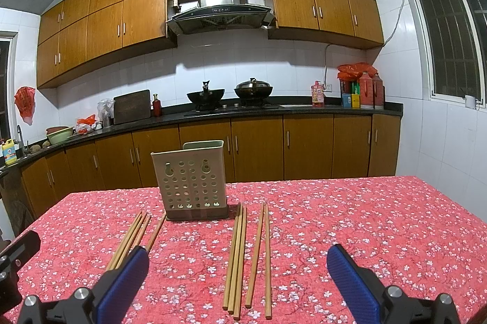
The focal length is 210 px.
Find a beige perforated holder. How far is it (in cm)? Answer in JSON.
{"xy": [192, 184], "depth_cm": 39.3}
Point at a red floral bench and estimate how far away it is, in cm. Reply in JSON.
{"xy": [379, 226], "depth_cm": 34.3}
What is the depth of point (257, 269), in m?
0.286
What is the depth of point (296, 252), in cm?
31.1
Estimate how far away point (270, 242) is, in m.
0.340
